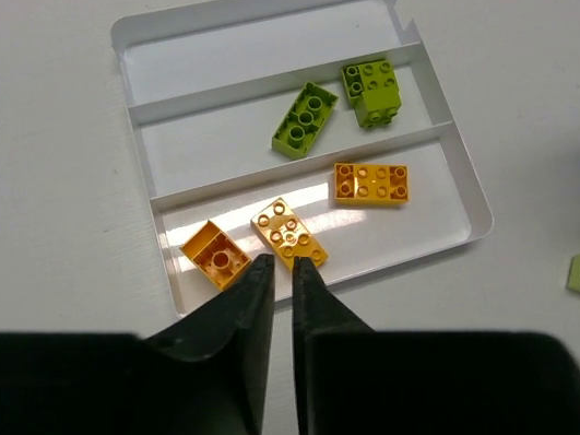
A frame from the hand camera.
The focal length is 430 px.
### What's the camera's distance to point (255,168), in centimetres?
37.6 centimetres from the camera.

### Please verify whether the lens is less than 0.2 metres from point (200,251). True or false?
False

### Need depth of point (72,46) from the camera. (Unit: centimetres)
Around 39.1 centimetres.

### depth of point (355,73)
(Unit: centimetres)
Its depth is about 37.9 centimetres.

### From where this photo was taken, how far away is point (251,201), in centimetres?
Approximately 36.9 centimetres.

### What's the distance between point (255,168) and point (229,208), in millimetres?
Approximately 41 millimetres.

